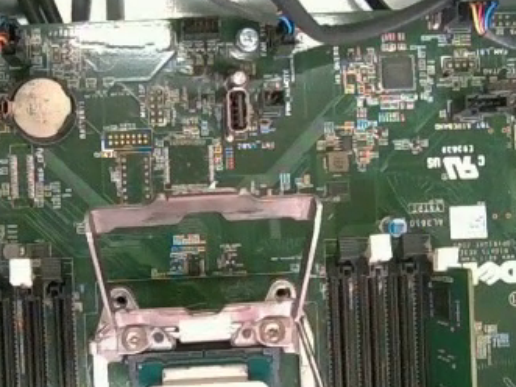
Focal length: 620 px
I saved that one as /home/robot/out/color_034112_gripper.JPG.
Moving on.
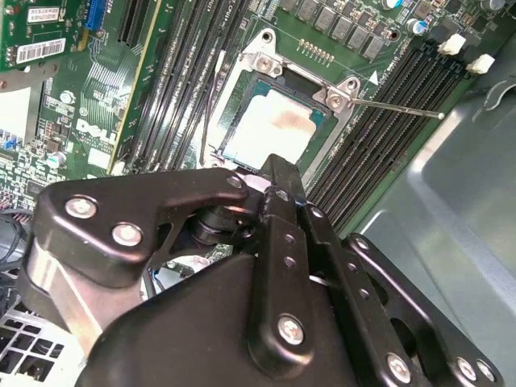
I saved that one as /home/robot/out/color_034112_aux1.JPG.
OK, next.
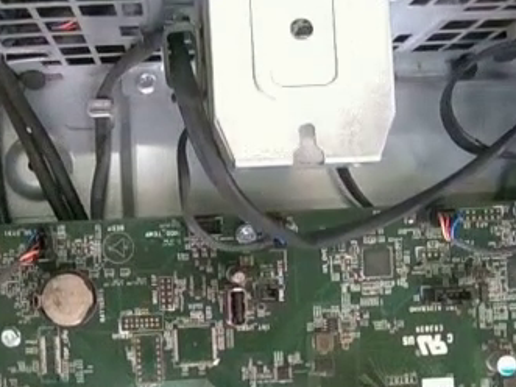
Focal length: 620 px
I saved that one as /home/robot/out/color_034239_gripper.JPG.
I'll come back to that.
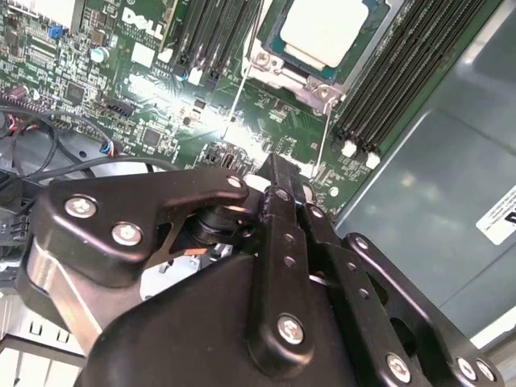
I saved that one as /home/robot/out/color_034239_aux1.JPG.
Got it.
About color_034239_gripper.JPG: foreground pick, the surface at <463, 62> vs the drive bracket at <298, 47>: the drive bracket at <298, 47>
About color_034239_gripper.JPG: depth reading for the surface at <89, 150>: 25.7 centimeters
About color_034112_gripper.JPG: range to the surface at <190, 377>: 20.3 centimeters
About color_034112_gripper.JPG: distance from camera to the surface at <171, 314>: 20.1 centimeters
